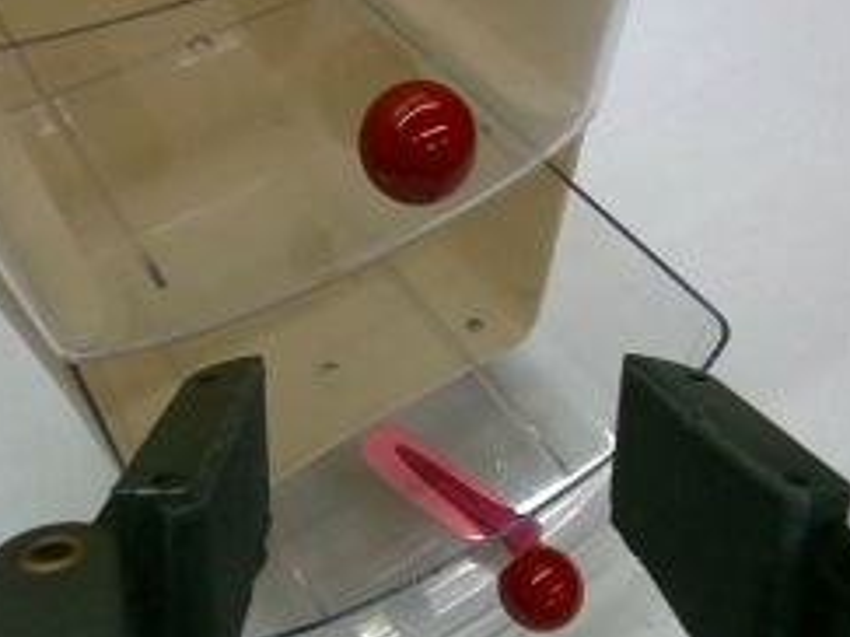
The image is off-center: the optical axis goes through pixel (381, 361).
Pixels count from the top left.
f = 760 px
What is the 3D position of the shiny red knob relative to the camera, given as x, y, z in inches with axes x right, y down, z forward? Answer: (1.3, 1.8, 6.0)
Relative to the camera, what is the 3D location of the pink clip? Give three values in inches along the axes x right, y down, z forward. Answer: (0.8, 1.5, 9.1)
